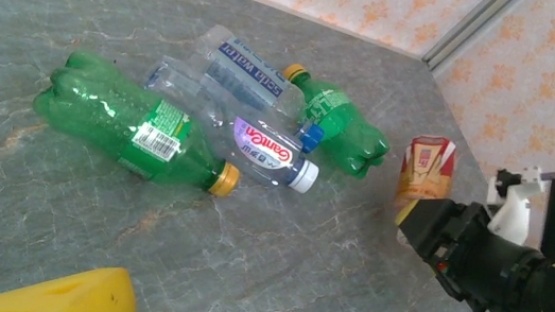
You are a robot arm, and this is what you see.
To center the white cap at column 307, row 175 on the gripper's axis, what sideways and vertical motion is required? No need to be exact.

Left 3 centimeters / down 14 centimeters.

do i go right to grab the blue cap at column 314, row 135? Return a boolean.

False

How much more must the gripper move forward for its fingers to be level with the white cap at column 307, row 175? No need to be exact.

28 centimeters.

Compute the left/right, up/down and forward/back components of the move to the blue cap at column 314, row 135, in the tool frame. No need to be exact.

Left 2 centimeters / down 12 centimeters / forward 33 centimeters.

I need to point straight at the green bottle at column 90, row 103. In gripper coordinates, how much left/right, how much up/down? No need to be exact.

Left 18 centimeters / down 4 centimeters.

